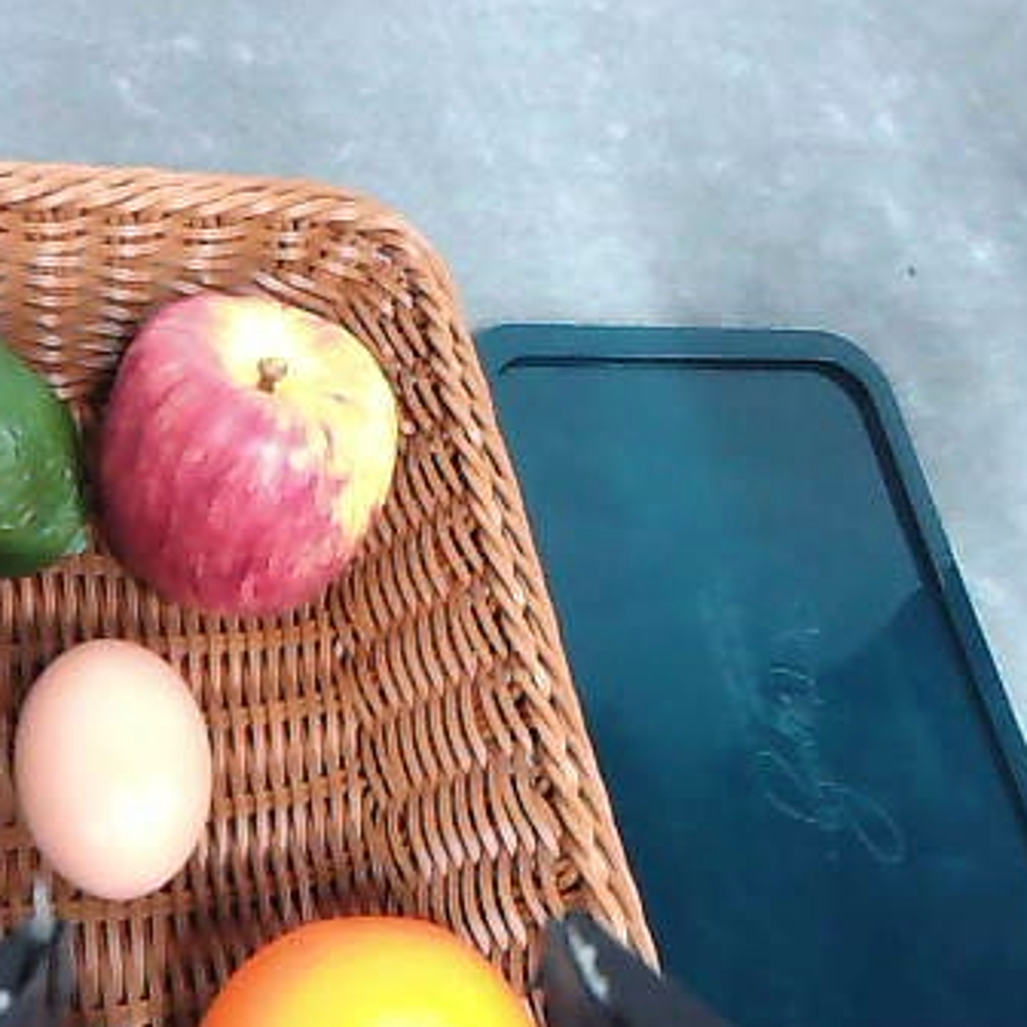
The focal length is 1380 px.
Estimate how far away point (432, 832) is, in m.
0.340
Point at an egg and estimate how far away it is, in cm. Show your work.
Pixel: (114, 762)
Edges: (113, 640), (113, 897)
Span in pixels = 897 − 640 = 257 px
Actual span ≈ 5.7 cm
Depth = focal length × actual span ÷ span in pixels = 1380 × 5.7 ÷ 257 = 30.6 cm
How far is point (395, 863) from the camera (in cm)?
34.7
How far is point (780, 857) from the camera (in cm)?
39.6
